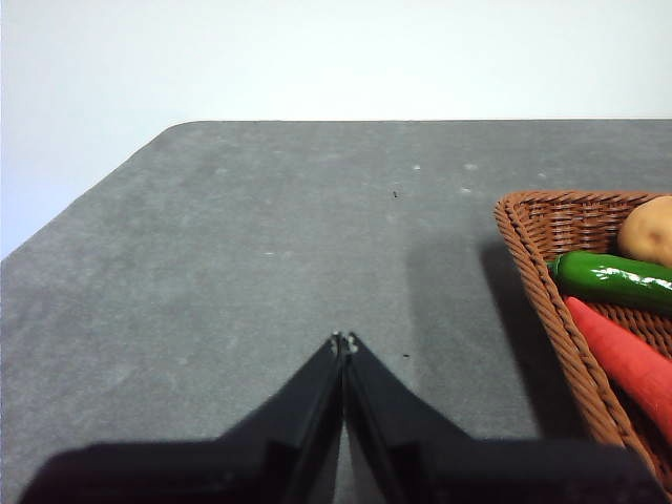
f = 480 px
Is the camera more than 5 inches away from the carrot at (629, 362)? Yep.
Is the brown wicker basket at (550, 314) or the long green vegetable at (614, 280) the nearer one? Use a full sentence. Of the brown wicker basket at (550, 314) and the long green vegetable at (614, 280), the one in front from the camera's view is the brown wicker basket.
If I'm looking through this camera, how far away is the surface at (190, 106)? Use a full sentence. The camera is separated from the surface at (190, 106) by 29.4 inches.
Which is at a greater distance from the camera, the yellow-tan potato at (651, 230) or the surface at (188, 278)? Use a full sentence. For the yellow-tan potato at (651, 230) versus the surface at (188, 278), the deeper object is the surface at (188, 278).
